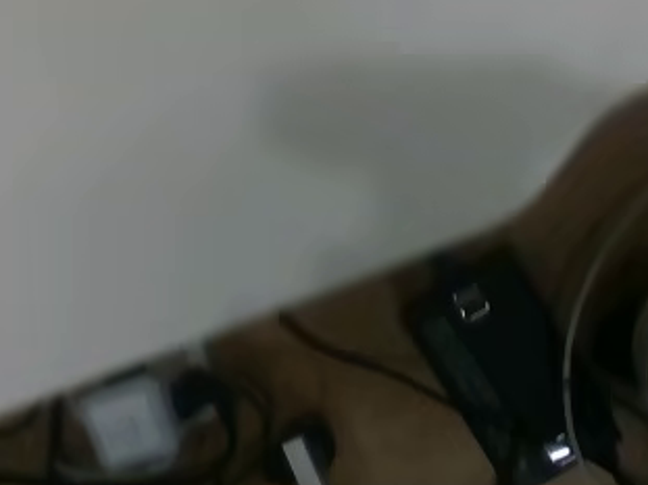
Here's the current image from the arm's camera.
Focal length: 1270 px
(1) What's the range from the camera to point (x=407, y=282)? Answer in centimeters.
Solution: 129.5 cm.
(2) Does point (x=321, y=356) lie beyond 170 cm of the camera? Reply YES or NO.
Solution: NO.
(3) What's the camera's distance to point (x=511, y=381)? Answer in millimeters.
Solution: 1257 mm.
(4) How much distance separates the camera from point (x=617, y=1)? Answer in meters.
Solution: 0.415 m.
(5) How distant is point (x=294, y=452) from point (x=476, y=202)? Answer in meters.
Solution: 0.912 m.
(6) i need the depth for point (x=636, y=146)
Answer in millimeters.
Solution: 1235 mm.
